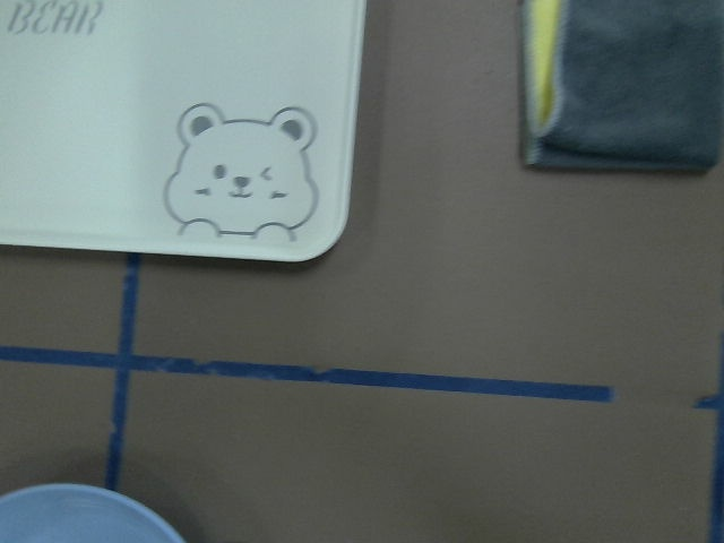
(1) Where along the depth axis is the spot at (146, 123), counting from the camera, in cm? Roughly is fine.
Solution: About 34 centimetres
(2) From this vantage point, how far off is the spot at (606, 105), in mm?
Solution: About 324 millimetres
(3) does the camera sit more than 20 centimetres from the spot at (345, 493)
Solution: Yes
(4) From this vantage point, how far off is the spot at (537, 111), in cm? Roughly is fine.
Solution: About 33 centimetres
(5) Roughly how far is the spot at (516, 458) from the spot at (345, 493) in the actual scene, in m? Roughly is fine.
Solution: About 0.11 metres
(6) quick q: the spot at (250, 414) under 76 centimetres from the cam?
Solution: Yes
